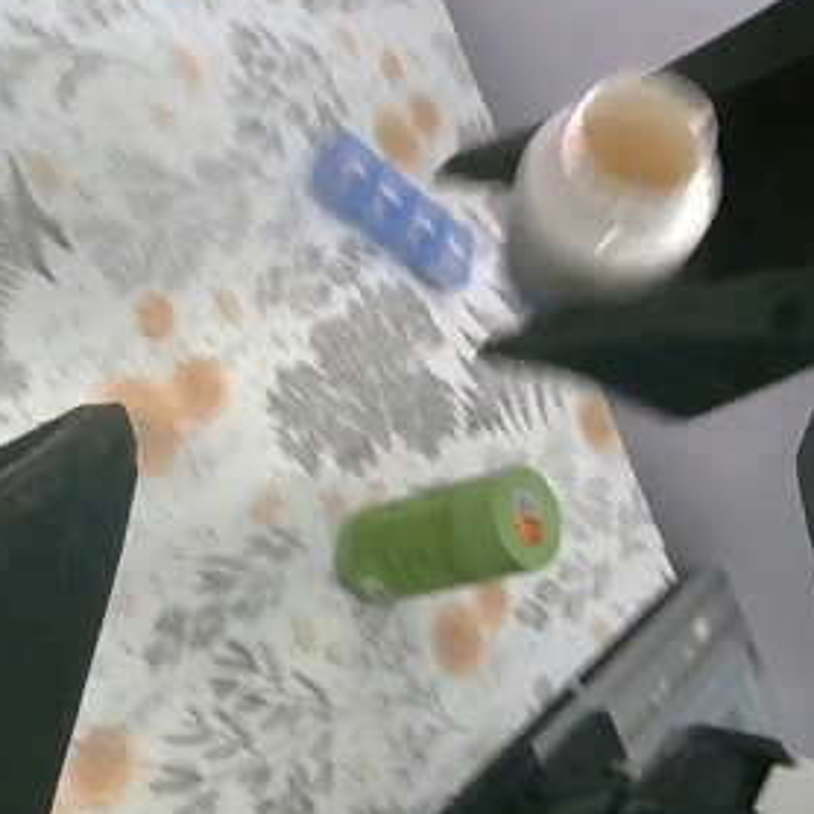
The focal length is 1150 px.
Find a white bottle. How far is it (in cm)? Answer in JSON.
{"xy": [622, 174], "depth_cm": 26.7}
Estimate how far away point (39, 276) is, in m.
0.50
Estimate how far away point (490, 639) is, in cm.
64.2
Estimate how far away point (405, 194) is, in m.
0.67
